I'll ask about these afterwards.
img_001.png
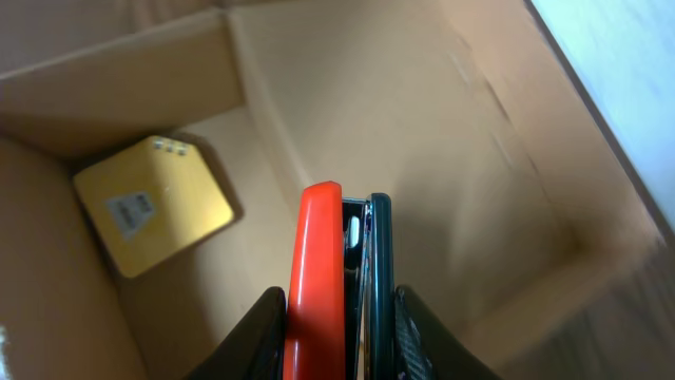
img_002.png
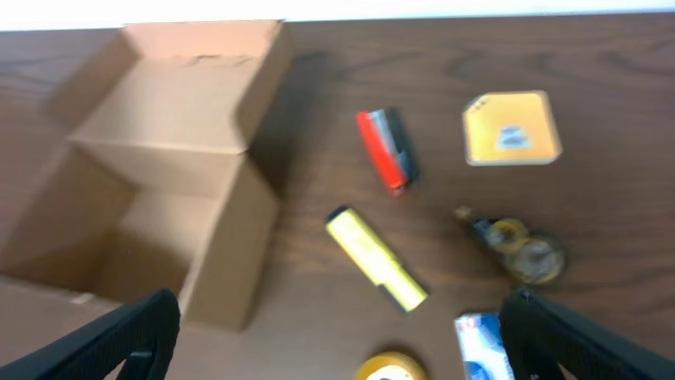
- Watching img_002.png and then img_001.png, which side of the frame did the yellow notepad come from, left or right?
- right
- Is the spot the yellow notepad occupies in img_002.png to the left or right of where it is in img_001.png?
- right
